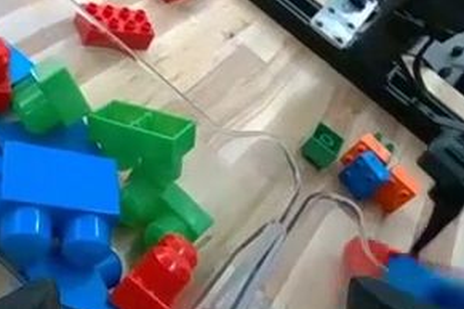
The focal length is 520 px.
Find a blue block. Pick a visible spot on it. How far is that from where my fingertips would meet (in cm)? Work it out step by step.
Where the fingertips would meet: pixel (209, 303), depth ≈ 11.0 cm
Blue block: pixel (367, 175), depth ≈ 47.5 cm
Ahead = object depth - fingertip depth = 47.5 - 11.0 = 36.5 cm
Right of the fingertips ≈ 17.9 cm
Down from the fingertips ≈ -5.4 cm
Straight-line distance = √(ahead² + right² + down²) = √(36.5² + 17.9² + (-5.4)²) = 41.0 cm
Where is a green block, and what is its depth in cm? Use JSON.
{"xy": [320, 151], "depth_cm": 47.9}
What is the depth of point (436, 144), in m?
0.378
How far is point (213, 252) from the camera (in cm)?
38.1
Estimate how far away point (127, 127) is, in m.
0.317
